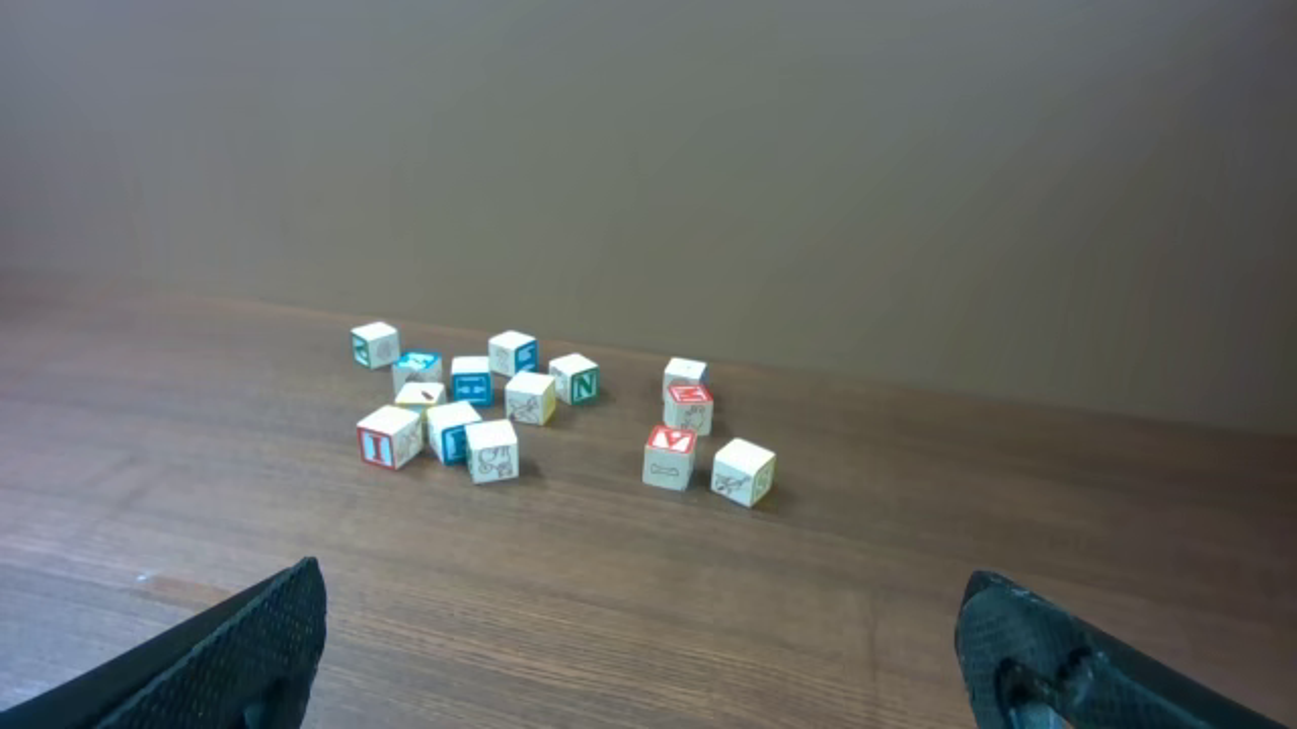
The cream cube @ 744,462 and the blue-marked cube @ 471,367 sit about 235 millimeters from each other.
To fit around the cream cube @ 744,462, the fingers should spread 41 millimeters.
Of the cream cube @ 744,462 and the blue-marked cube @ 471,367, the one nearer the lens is the cream cube.
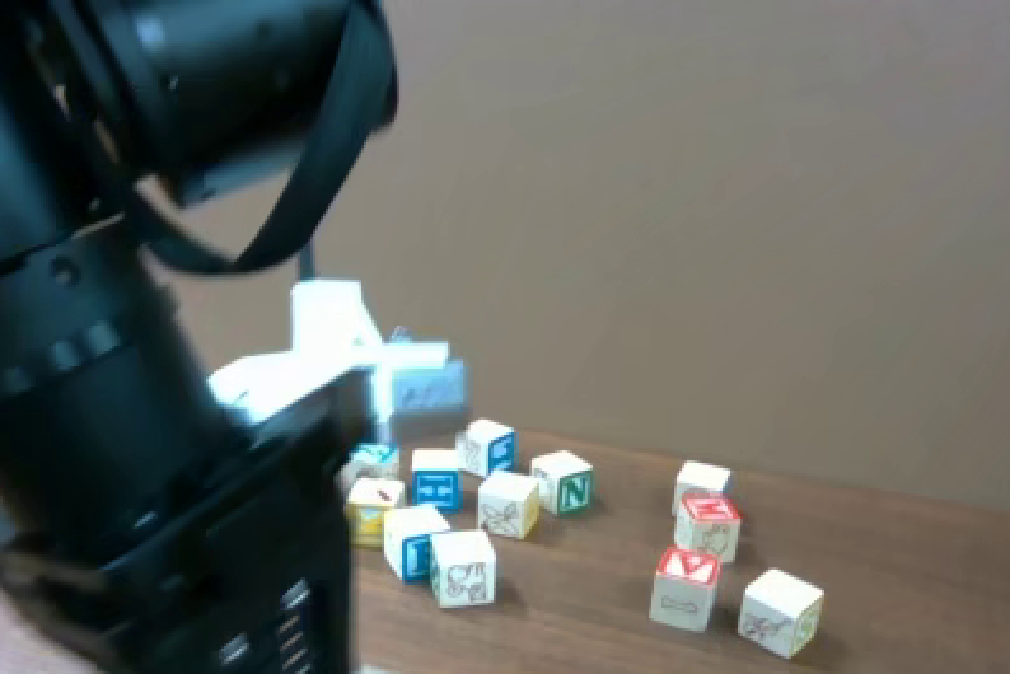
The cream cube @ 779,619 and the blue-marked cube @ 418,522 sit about 200 millimeters from each other.
